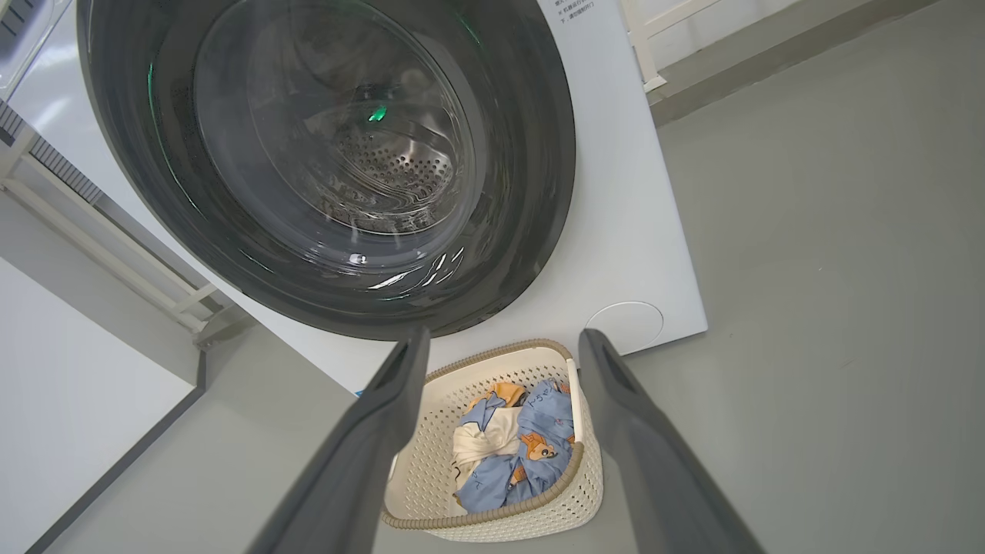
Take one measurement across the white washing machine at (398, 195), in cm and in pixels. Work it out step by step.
Real size: about 61.4 cm
Edges: (109, 195), (672, 195)
Size in pixels = 672 - 109 = 563 px
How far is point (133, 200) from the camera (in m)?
0.397
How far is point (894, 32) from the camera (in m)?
0.822
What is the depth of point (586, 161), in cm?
39.0
